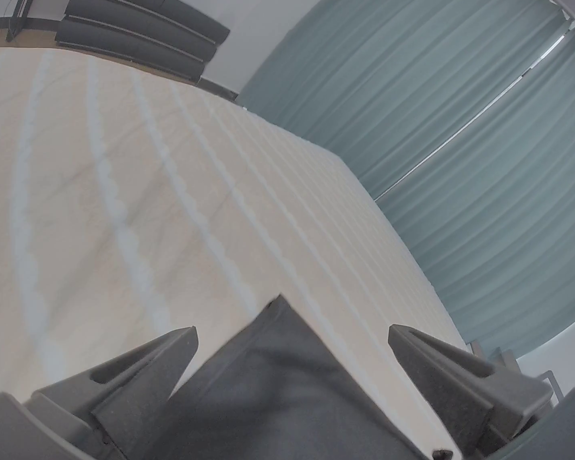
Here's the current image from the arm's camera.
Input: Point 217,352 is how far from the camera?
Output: 13.8 centimetres.
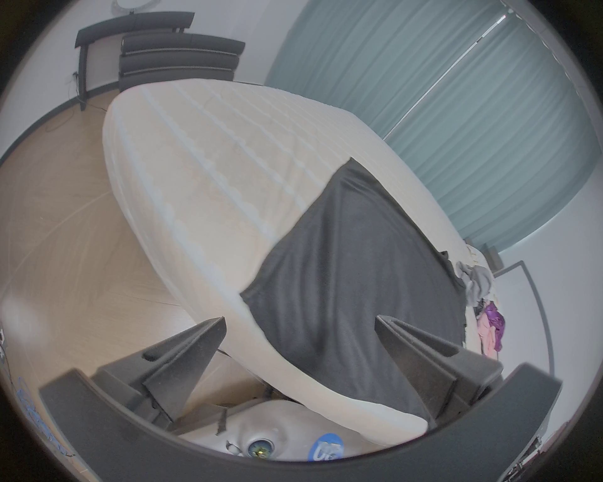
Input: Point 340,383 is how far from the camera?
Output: 13.2 centimetres.
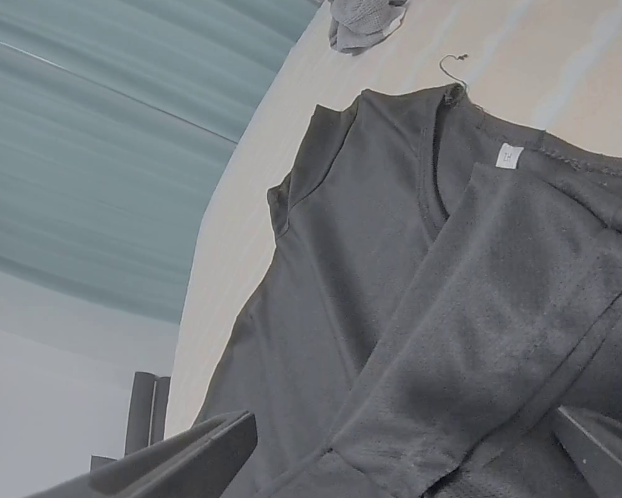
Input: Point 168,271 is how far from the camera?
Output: 225.8 centimetres.
